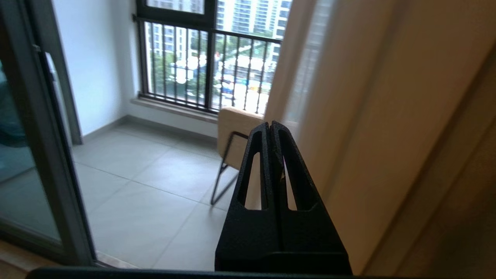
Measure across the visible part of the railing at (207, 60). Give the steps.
Physical size ≈ 78.4 cm
Edges: (200, 109), (212, 30)
Apparent size = sqrt((212 - 200)^2 + (109 - 30)^2) = 80 px
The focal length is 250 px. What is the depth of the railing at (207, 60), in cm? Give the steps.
Depth = focal length * physical size / apparent size = 250 * 78.4 / 80 = 245.0 cm
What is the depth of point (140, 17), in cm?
232.9
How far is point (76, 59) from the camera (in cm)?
206.8
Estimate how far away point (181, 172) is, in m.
2.106
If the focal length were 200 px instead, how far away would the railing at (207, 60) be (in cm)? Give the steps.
Depth = focal length * physical size / apparent size = 200 * 78.4 / 80 = 196.0 cm
